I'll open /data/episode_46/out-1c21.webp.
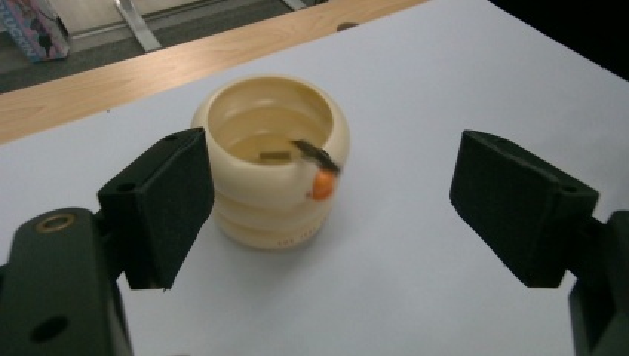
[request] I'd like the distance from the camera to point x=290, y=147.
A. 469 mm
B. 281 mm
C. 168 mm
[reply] B.
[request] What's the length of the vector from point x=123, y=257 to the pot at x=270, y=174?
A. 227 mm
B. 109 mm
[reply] B.
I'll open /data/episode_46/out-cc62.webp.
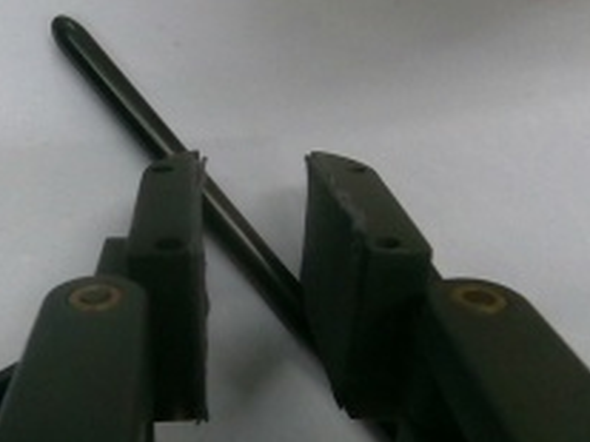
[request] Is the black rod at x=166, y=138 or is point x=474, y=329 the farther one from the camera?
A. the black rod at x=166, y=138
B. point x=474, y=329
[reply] A.
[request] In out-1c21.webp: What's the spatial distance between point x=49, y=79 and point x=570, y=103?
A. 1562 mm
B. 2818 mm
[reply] A.
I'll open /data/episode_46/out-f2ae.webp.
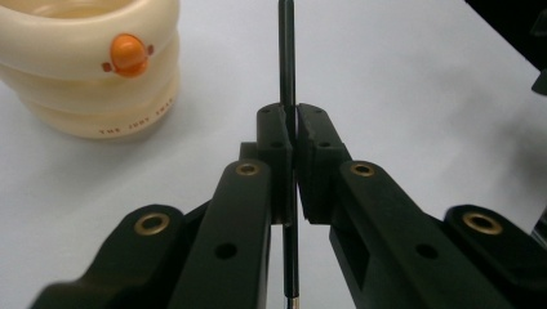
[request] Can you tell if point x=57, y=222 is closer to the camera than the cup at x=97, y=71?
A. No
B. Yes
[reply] A.
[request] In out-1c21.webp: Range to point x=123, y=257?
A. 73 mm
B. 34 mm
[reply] A.
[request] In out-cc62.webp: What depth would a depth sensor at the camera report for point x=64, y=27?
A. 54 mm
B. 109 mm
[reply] B.
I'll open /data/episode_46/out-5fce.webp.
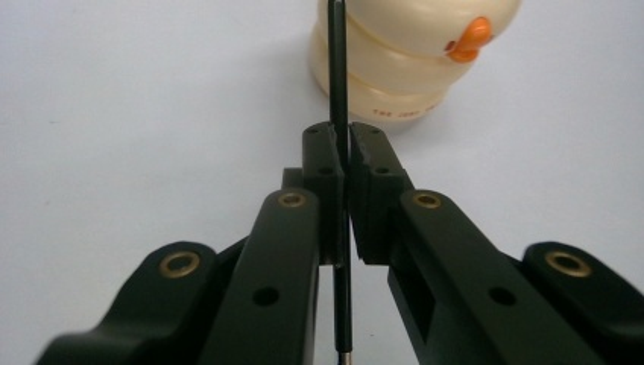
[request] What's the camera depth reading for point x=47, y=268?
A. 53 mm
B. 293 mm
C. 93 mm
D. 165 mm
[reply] D.
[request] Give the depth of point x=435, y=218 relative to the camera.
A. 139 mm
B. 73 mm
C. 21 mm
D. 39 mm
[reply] B.
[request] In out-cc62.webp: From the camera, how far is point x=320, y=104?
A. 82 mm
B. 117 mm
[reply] B.
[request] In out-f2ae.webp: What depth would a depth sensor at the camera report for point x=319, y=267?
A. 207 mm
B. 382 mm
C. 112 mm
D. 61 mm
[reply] A.
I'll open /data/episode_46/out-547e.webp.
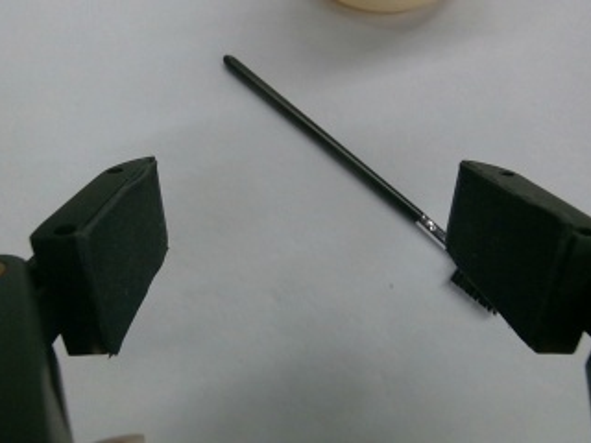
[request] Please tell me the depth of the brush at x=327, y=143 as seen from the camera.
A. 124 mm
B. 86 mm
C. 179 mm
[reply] C.
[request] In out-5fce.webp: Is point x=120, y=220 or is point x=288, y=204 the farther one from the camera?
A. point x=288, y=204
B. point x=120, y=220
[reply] B.
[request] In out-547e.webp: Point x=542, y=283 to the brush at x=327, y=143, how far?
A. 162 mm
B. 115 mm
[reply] B.
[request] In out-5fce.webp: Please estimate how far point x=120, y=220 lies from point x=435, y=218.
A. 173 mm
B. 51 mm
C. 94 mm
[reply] A.
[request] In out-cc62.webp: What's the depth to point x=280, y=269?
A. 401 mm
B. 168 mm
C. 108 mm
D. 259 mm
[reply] C.
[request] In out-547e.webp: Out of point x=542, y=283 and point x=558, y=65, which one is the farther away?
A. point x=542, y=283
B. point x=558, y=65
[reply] B.
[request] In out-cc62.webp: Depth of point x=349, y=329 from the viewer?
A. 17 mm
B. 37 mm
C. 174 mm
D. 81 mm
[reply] D.
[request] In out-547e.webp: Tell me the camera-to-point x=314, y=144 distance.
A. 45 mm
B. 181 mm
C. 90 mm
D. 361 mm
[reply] B.
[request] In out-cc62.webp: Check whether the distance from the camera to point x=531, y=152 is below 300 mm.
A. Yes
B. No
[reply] A.
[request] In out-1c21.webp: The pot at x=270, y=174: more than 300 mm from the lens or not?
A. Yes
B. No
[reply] B.
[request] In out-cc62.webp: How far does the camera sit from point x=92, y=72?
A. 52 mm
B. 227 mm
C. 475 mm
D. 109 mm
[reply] D.
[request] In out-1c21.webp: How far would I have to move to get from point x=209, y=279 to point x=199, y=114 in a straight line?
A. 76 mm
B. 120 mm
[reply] B.
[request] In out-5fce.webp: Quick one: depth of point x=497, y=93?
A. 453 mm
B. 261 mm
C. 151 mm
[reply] B.
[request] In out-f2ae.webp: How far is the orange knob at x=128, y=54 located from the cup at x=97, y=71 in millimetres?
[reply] 17 mm
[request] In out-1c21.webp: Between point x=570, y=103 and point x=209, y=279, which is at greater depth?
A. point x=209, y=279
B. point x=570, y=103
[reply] B.
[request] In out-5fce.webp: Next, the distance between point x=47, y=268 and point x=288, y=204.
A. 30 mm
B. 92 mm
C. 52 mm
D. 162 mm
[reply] D.
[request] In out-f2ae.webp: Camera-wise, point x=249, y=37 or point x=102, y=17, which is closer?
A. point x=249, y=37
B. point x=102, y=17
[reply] B.
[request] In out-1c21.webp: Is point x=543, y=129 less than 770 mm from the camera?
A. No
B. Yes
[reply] B.
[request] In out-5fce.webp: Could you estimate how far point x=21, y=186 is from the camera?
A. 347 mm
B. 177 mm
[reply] B.
